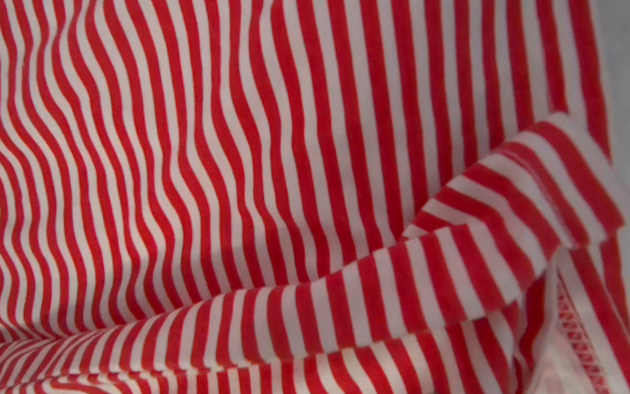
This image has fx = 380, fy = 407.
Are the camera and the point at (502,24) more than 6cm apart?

yes

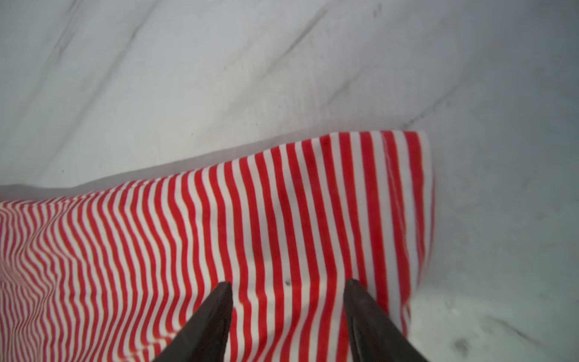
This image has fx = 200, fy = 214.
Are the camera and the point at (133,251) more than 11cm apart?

yes

